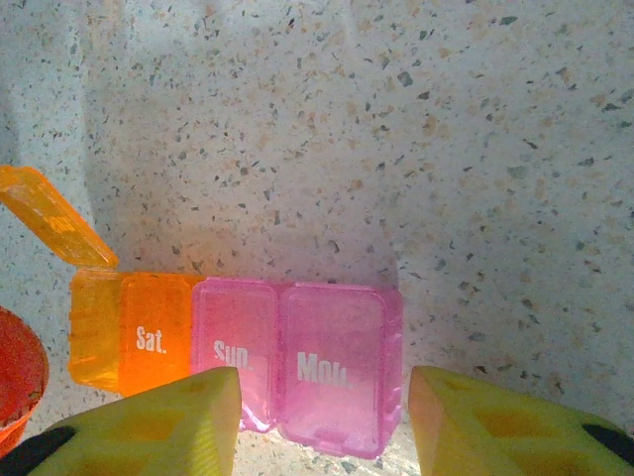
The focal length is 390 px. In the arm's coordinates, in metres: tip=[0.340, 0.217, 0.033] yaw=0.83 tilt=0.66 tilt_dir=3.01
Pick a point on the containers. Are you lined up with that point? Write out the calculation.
Containers: at (238, 346)
Going straight down, the gripper lands at: (327, 383)
Offset right in the image ~ -0.024 m
Offset up in the image ~ 0.009 m
Image right, in the arm's axes = (cos(yaw), sin(yaw)) = (cos(0.83), sin(0.83)) = (0.675, 0.738)
Image up, in the arm's axes = (-sin(yaw), cos(yaw)) = (-0.738, 0.675)
Move = offset right * image right + offset up * image up = -0.024 * (0.675, 0.738) + 0.009 * (-0.738, 0.675) = (-0.023, -0.012) m
Target = tip + move = (0.340, 0.217) + (-0.023, -0.012) = (0.317, 0.205) m
Length of the move = sqrt((-0.023)**2 + (-0.012)**2) = 0.026 m
Lined up (within 0.02 m)? 0.026 >= 0.02, so no
